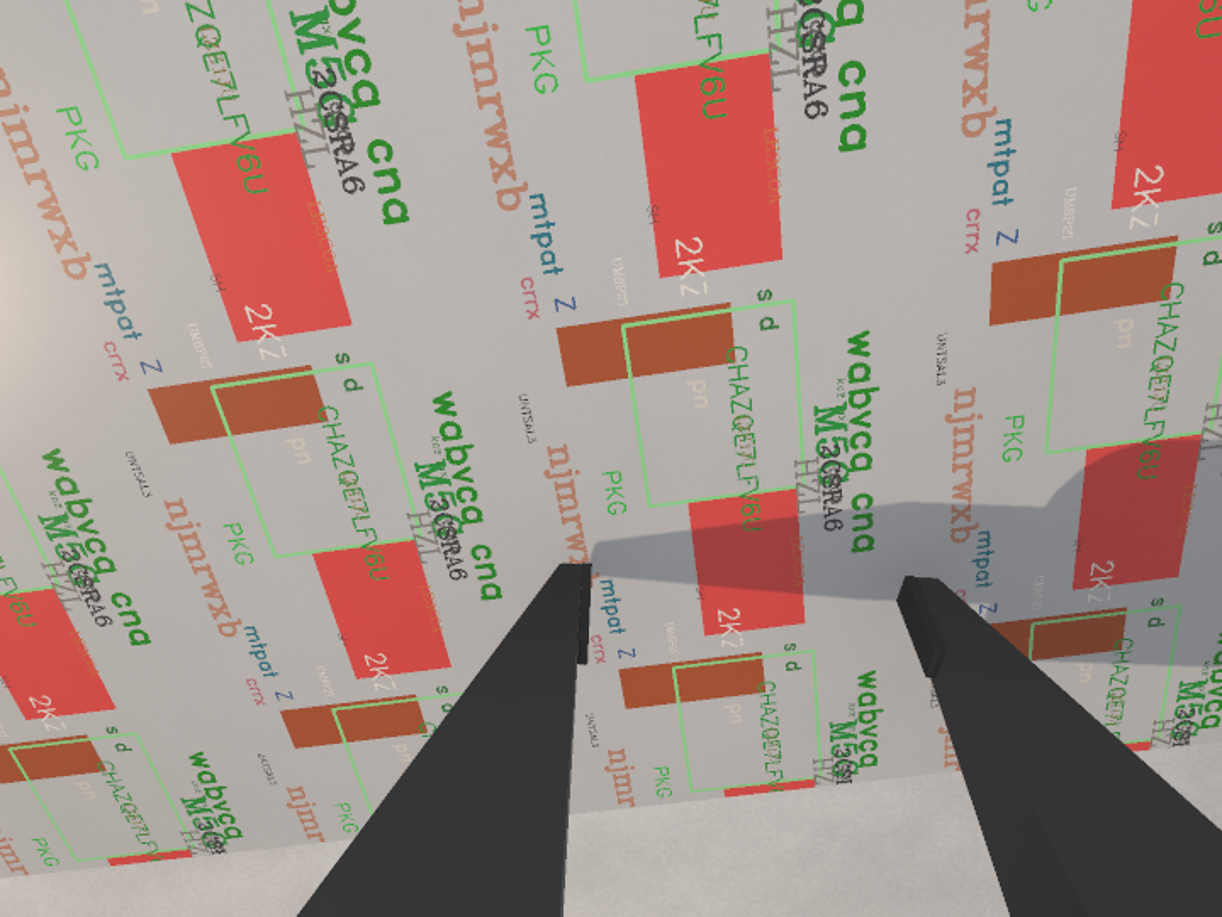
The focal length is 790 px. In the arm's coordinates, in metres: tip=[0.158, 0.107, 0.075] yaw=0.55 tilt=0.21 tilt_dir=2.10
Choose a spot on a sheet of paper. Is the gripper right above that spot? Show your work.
Sheet of paper: at (598, 367)
Going straight down, the gripper lands at: (742, 569)
Gap right in the picture: about -0.026 m
Gap up in the picture: about 0.035 m
Picture right, in the arm's axes = (cos(yaw), sin(yaw)) = (cos(0.55), sin(0.55)) = (0.853, 0.523)
Picture up, in the arm's axes = (-sin(yaw), cos(yaw)) = (-0.523, 0.853)
Move = gap right * picture right + gap up * picture up = -0.026 * (0.853, 0.523) + 0.035 * (-0.523, 0.853) = (-0.040, 0.016) m
New position = tip + move = (0.158, 0.107) + (-0.040, 0.016) = (0.118, 0.123) m
Distance to move = sqrt((-0.040)^2 + 0.016^2) = 0.043 m
Lined up (within 0.02 m)? 0.043 >= 0.02, so no
